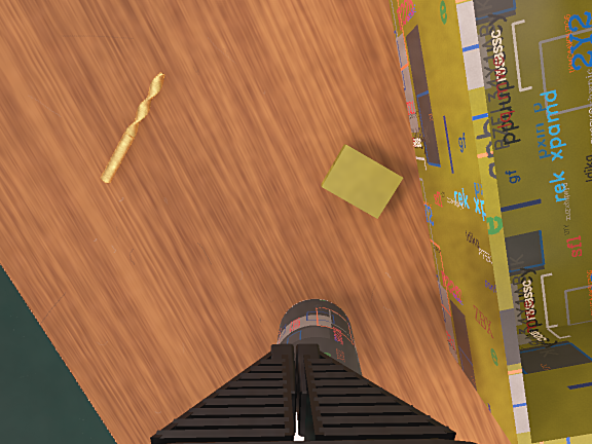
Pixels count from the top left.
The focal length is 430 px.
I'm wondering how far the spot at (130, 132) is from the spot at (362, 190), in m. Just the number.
0.158
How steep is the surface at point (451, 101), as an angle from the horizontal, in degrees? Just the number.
90
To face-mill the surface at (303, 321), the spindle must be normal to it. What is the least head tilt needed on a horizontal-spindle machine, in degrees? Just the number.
0
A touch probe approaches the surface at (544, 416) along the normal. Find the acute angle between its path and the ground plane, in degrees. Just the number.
0
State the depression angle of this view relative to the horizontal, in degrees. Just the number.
79
